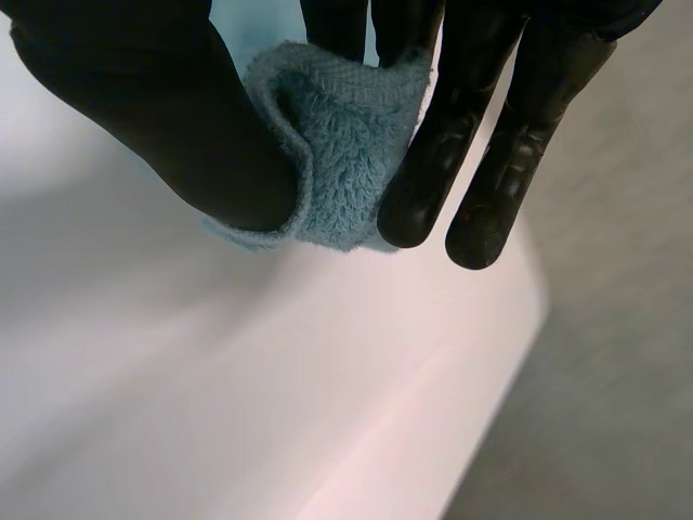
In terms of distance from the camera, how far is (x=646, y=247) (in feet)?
1.91

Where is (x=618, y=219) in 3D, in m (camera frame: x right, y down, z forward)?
(0.384, -0.052, 0.589)

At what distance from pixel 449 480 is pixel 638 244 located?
41.0 centimetres

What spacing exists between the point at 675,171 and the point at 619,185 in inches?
2.38

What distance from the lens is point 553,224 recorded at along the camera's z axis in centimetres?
64.1

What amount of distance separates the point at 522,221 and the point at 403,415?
0.39 meters

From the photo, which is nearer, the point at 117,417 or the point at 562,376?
the point at 117,417

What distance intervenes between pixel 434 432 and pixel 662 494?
1.742 ft

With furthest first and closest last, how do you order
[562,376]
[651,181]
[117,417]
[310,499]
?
[562,376] → [651,181] → [310,499] → [117,417]

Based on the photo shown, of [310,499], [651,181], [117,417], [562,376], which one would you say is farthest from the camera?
[562,376]

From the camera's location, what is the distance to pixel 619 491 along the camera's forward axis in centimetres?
73.4

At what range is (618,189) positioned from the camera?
0.58m

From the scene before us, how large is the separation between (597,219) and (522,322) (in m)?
0.18

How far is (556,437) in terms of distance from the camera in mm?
770

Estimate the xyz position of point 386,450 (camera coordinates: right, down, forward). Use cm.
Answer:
(4.0, 18.0, 39.4)

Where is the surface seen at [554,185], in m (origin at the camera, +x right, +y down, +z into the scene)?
(0.310, -0.103, 0.620)

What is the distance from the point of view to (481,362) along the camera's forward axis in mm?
535

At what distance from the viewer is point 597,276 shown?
0.63 metres

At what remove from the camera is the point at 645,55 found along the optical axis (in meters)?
0.51

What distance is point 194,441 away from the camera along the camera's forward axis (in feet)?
0.93

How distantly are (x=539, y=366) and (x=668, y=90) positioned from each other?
457 millimetres

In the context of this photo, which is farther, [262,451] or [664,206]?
[664,206]

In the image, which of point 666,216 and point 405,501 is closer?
point 405,501
